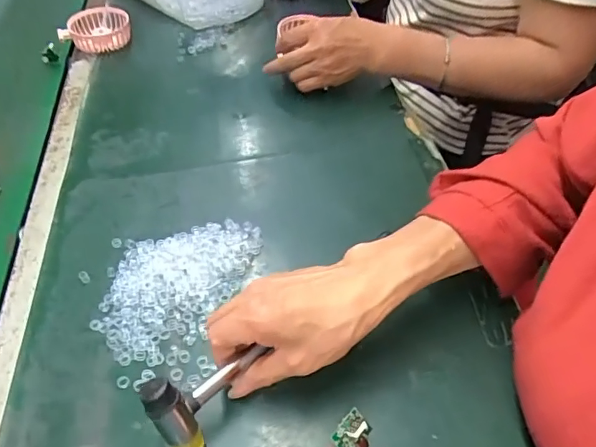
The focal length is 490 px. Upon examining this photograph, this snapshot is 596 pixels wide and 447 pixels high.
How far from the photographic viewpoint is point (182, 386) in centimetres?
36.7

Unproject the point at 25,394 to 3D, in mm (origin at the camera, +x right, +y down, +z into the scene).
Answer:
(-214, 134, 365)

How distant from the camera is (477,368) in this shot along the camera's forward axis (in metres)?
0.377

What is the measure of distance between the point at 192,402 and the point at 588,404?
229 millimetres

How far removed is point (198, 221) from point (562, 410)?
0.337 meters

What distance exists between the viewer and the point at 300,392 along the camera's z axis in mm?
367

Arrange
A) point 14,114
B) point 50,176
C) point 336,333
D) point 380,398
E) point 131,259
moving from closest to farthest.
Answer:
point 336,333 < point 380,398 < point 131,259 < point 50,176 < point 14,114

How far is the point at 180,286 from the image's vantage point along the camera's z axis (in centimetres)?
42.5

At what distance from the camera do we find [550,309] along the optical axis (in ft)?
1.038

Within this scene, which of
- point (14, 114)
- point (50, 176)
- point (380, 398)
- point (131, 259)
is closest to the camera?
point (380, 398)

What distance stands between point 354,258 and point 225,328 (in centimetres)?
10.2

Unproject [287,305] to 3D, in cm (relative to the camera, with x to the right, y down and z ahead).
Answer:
(-0.8, 5.3, 31.5)

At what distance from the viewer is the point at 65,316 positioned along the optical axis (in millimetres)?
416

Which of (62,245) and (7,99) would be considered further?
(7,99)

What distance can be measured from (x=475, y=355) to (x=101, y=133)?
478mm

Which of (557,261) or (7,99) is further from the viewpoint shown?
(7,99)

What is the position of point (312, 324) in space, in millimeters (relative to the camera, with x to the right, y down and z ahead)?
(8, 65, 313)

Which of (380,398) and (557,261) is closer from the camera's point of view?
(557,261)

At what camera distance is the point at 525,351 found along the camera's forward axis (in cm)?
33.2

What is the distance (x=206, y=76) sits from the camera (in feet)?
2.242

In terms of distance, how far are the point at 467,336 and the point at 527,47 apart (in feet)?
1.192

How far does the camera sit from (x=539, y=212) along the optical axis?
1.189 feet

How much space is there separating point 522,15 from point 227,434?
21.49 inches
